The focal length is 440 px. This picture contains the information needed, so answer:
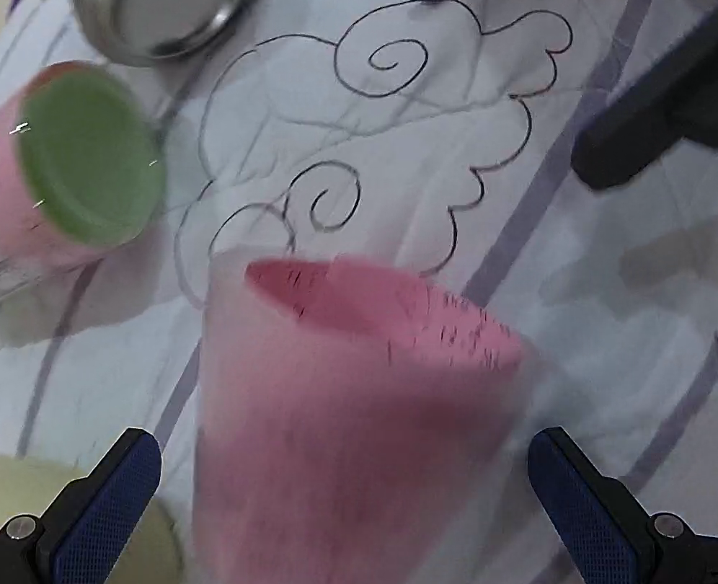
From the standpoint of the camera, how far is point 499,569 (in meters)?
0.105

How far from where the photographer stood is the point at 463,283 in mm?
113

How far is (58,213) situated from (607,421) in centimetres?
15.7

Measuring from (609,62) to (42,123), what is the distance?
0.163 m

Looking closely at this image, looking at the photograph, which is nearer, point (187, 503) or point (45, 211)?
point (45, 211)

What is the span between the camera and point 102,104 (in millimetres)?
117

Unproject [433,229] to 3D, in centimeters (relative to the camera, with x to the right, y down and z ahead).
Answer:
(2.0, -1.7, 11.6)

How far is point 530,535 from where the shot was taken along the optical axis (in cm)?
10.3

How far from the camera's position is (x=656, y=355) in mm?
97

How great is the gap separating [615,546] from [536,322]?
0.060 metres

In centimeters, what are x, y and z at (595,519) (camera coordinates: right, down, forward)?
(4.8, 4.5, 7.1)

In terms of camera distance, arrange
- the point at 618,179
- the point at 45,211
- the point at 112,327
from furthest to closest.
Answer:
the point at 112,327 → the point at 45,211 → the point at 618,179

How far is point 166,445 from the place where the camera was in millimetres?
139

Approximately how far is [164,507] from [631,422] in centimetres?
15.6

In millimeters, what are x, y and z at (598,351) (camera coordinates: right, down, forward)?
(62, 15, 102)

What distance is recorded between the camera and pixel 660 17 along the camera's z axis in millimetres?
97

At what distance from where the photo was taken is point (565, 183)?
107 millimetres

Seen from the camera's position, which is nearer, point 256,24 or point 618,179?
point 618,179

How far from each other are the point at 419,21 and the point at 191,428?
152 mm

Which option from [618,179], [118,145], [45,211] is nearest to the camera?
[618,179]

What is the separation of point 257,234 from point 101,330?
0.077 meters

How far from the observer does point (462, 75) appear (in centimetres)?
11.6

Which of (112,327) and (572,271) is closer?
(572,271)
